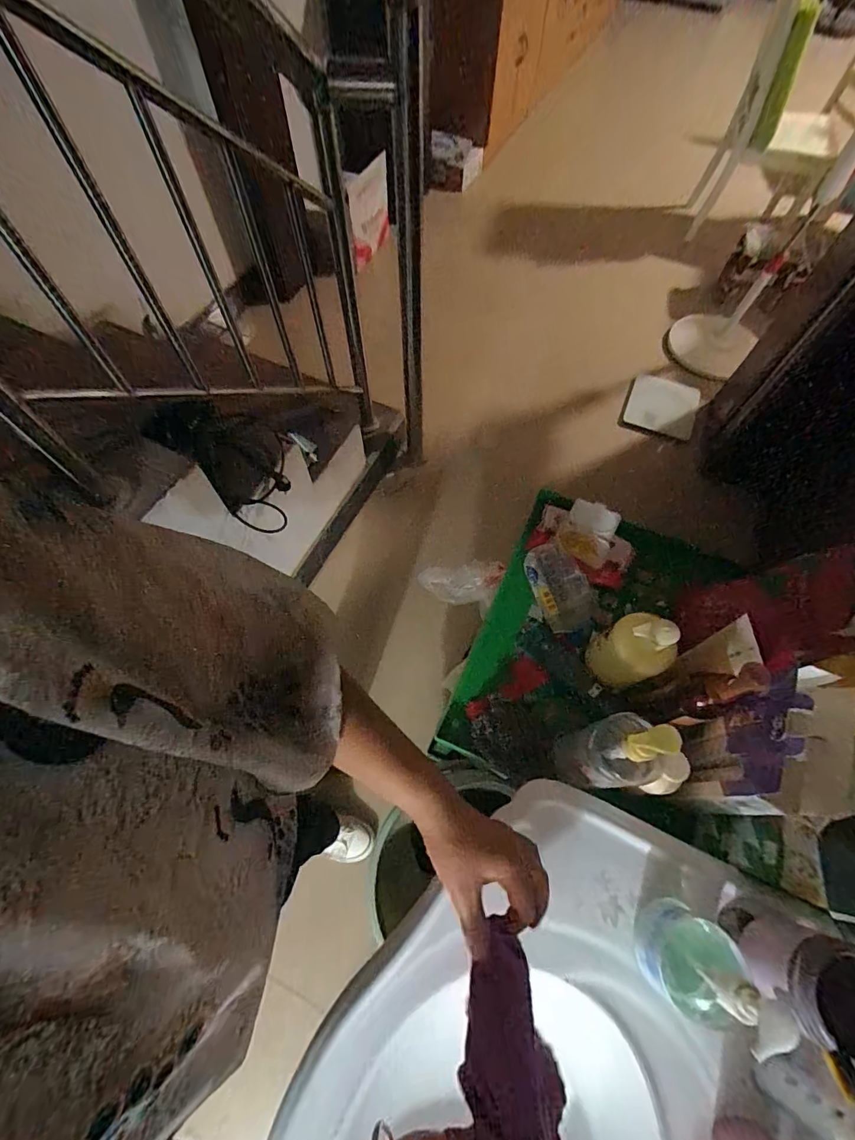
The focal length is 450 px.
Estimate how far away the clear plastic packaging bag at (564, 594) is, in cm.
75.2
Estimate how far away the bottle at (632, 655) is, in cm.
63.3
